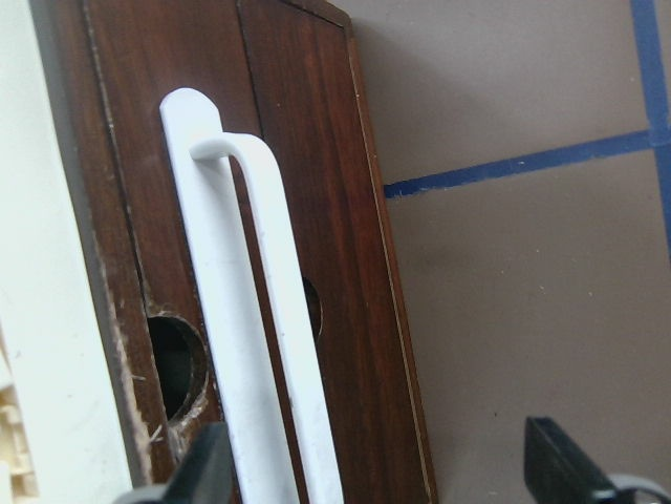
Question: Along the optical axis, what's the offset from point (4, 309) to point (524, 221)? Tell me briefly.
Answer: About 0.144 meters further away.

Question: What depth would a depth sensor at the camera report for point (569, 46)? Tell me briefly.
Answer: Looks like 0.257 meters.

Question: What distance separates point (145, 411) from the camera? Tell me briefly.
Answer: I'd estimate 0.160 meters.

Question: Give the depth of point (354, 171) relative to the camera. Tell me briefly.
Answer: The depth is 0.298 meters.

